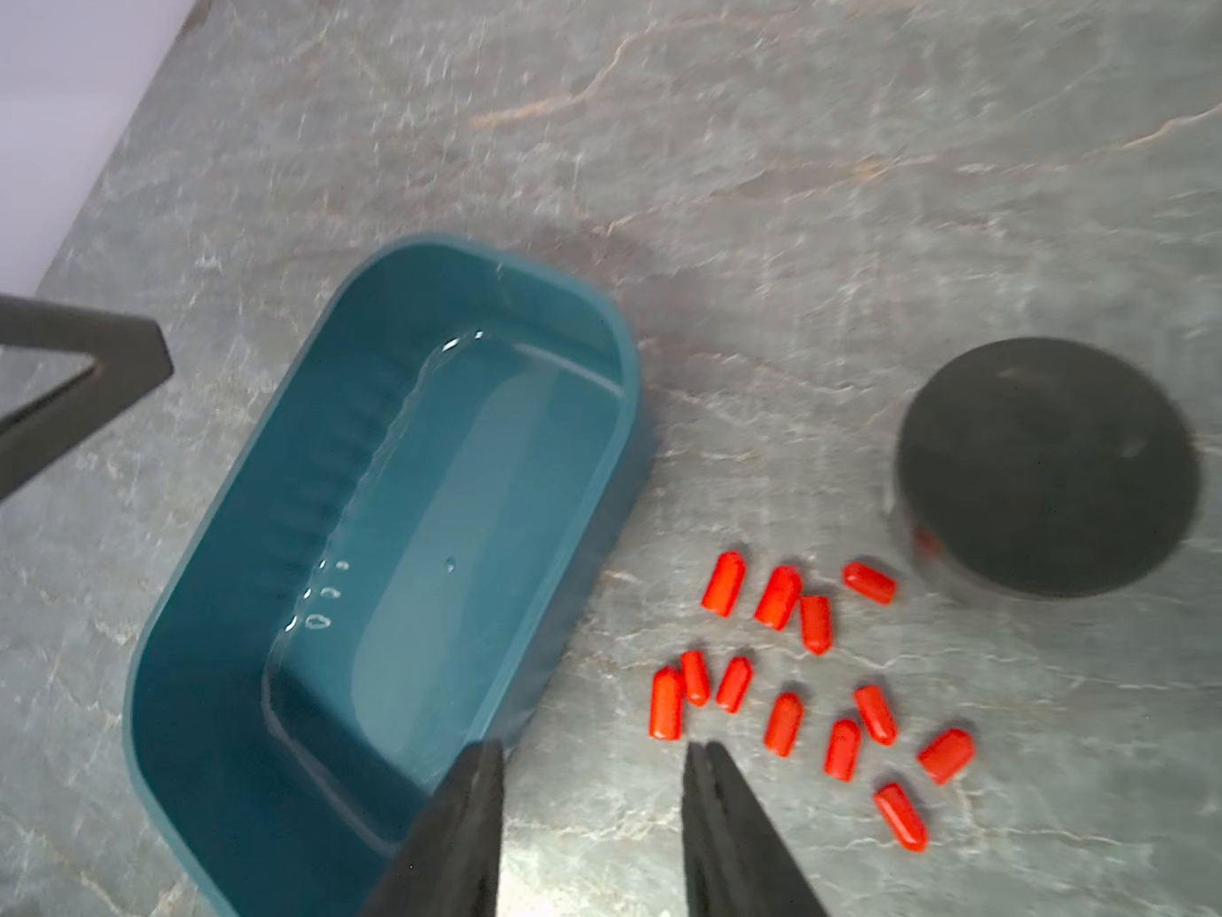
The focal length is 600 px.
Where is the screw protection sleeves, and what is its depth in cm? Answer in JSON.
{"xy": [777, 598], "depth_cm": 22.3}
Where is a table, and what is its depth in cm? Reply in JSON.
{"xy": [931, 106], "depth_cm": 26.8}
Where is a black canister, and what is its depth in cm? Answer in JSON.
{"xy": [1046, 465], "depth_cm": 16.2}
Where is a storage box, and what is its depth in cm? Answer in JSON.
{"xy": [216, 641], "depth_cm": 27.7}
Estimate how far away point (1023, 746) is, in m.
0.192
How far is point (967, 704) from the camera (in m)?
0.201
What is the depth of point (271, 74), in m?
0.475
